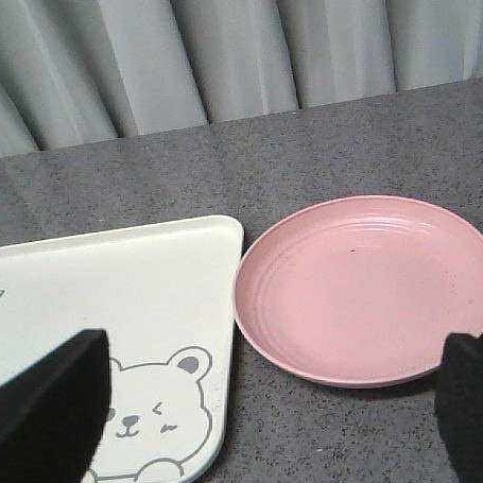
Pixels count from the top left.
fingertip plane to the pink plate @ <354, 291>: 0.274 m.
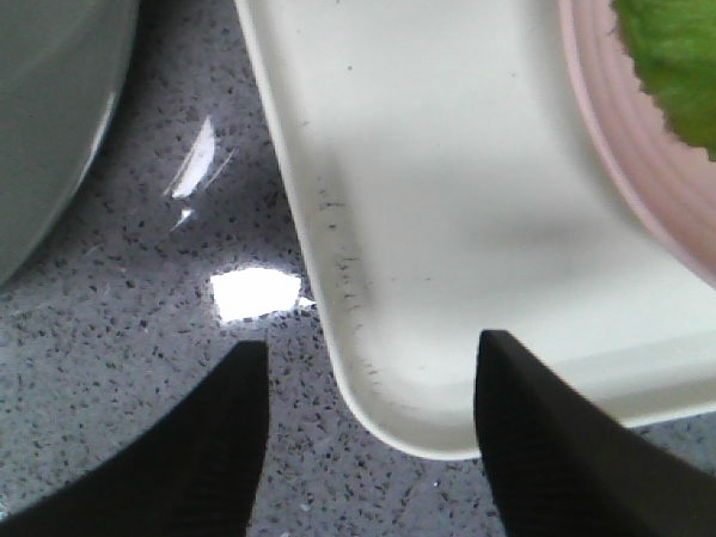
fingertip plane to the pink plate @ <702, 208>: 0.060 m.
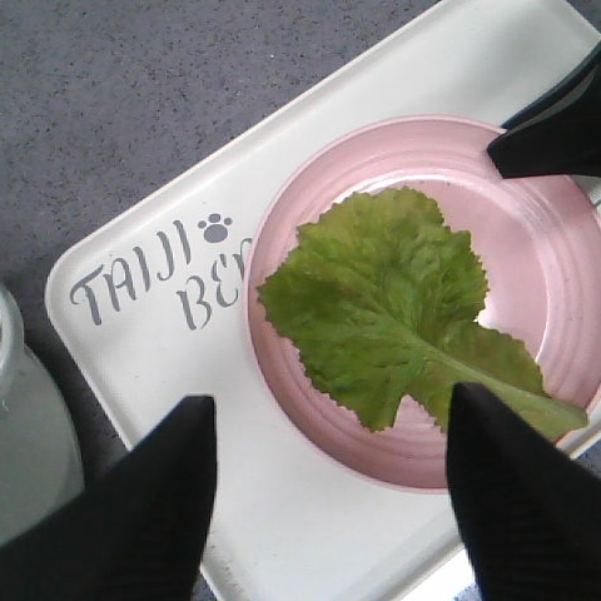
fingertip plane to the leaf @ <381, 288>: 0.218 m.
